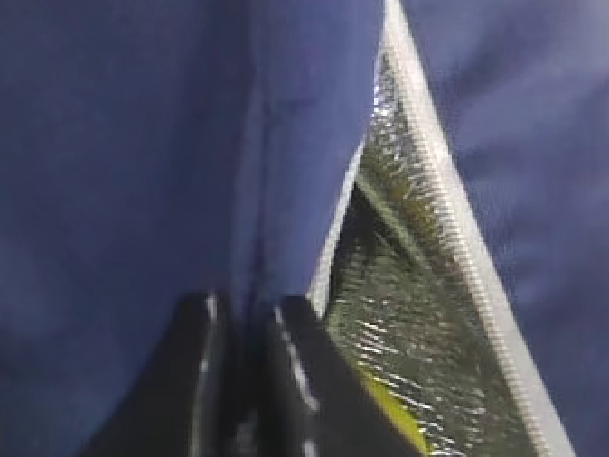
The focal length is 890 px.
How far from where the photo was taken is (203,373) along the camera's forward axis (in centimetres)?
9.6

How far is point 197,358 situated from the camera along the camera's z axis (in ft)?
0.323

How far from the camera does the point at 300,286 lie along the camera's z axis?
0.377 feet

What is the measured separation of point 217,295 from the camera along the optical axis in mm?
115

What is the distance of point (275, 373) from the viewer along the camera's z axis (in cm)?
10.0

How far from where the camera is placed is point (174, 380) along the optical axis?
94mm

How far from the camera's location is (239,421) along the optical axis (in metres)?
0.105
